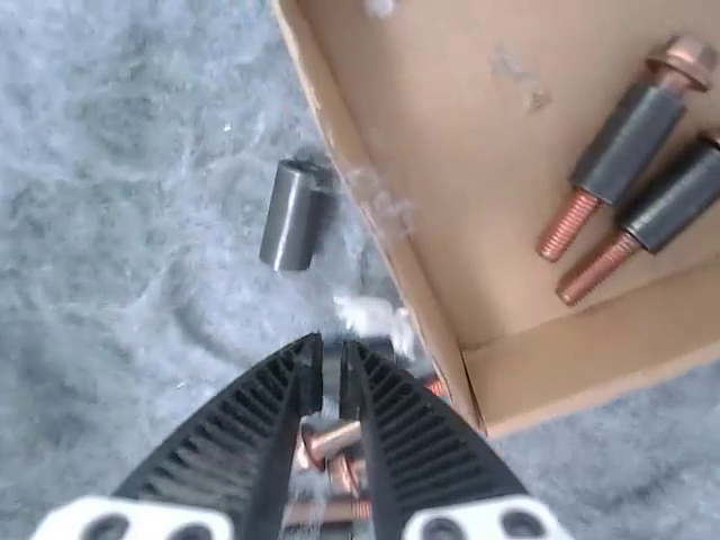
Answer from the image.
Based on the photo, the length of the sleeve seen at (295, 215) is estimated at four centimetres.
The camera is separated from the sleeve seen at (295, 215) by sixteen centimetres.
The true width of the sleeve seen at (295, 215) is two centimetres.
